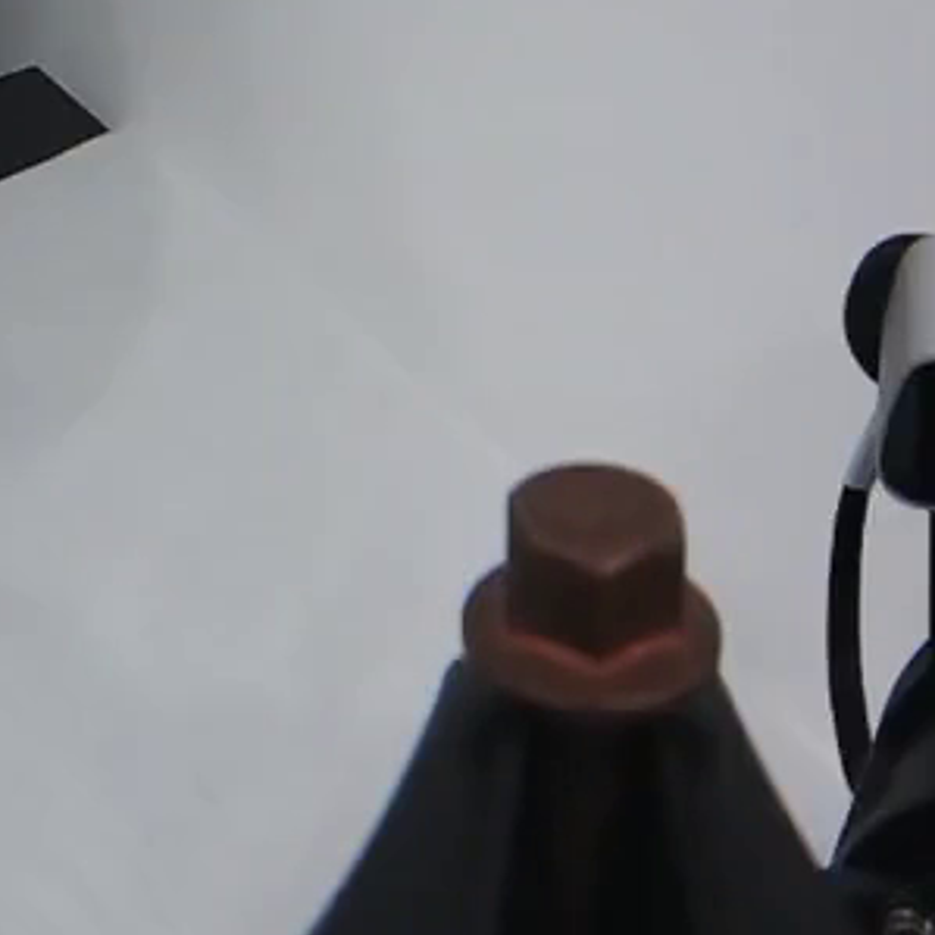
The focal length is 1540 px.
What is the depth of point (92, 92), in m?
0.683
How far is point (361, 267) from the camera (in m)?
0.653
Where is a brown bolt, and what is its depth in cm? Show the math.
Position in the image: (592, 573)
Endpoints: (591, 467), (591, 708)
Size in the image = 708 - 467 = 241 px
Real size ≈ 1.6 cm
Distance = focal length * real size / size in the image = 1540 * 1.6 / 241 = 10.2 cm
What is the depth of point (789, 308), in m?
0.585
